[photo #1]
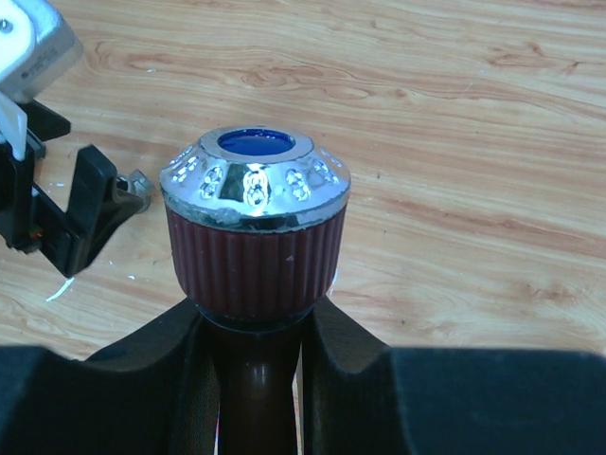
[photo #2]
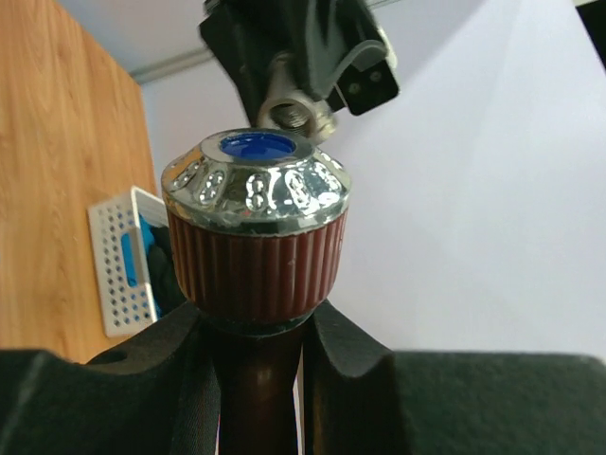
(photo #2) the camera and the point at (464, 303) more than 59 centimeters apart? yep
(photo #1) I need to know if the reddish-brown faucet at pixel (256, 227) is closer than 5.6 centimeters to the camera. nope
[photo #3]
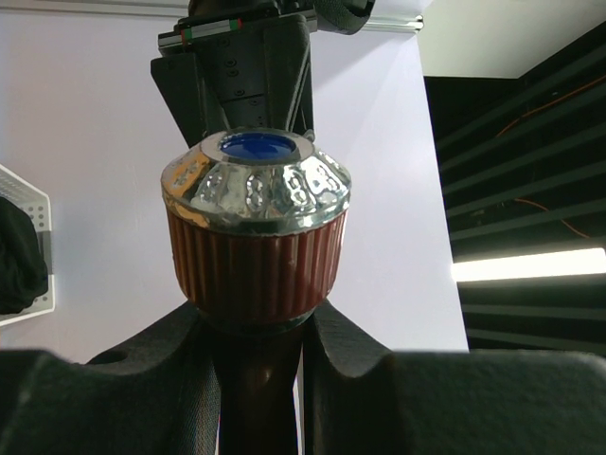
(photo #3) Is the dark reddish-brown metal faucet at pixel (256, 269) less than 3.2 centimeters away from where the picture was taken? nope
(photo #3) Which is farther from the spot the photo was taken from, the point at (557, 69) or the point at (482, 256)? I'd go with the point at (482, 256).
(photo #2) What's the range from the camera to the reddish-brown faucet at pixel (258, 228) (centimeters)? 7.0 centimeters from the camera.
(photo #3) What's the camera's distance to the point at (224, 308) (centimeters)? Roughly 8.2 centimeters.
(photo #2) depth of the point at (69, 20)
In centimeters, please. It's about 67.9 centimeters away.
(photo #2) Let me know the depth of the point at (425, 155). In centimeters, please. The point at (425, 155) sits about 83.0 centimeters away.
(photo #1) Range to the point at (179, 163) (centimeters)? The camera is 8.1 centimeters from the point at (179, 163).
